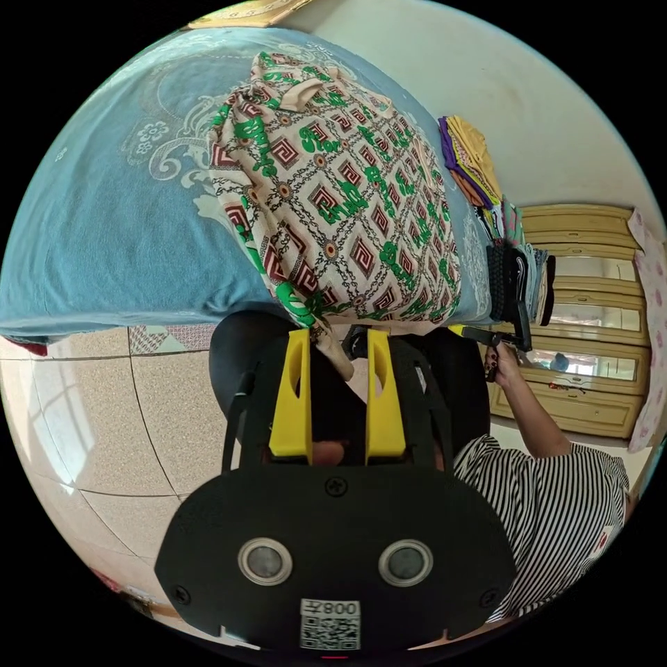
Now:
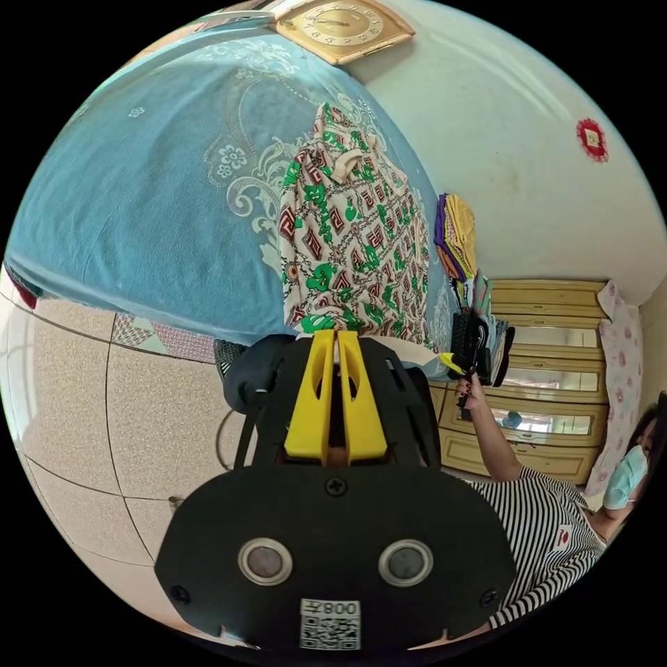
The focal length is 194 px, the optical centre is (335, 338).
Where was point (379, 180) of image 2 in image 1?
[355, 104]
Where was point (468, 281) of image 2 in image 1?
[495, 208]
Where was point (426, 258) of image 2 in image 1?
[440, 182]
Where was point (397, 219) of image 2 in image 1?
[390, 140]
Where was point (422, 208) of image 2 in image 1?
[421, 132]
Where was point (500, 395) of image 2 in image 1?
[546, 335]
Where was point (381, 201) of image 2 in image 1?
[362, 124]
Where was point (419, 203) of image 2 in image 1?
[415, 126]
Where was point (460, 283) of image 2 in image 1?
[486, 211]
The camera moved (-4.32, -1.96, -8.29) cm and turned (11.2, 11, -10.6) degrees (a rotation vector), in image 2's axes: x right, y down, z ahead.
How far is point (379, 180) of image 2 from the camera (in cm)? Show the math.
Match in image 1: (355, 104)
Lens distortion: too large to triangulate
Depth by eye ≈ 41.8 cm
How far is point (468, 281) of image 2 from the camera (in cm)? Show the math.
Match in image 1: (495, 208)
Lens distortion: too large to triangulate
Depth by eye ≈ 96.7 cm
